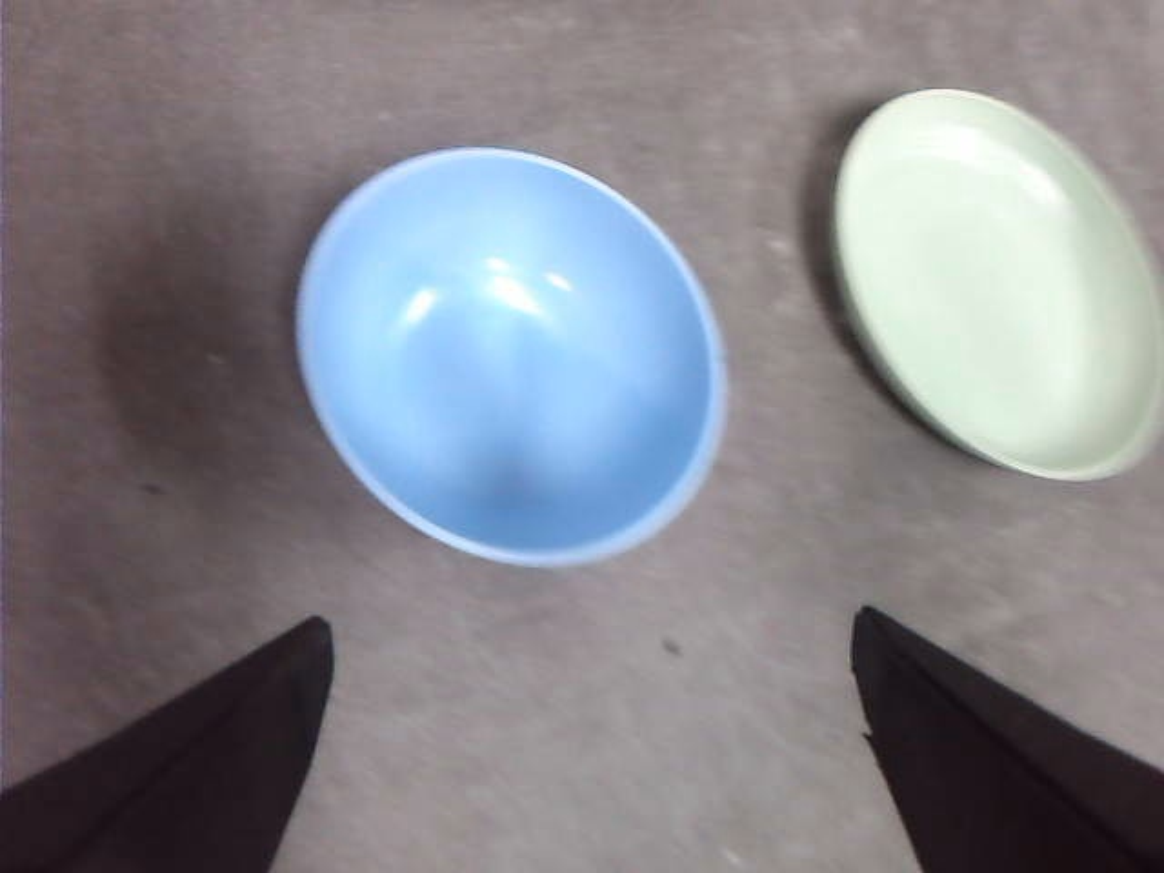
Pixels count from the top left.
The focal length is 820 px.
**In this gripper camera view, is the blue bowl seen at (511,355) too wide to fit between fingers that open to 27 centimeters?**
No.

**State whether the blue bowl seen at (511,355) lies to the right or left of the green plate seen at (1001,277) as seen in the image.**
left

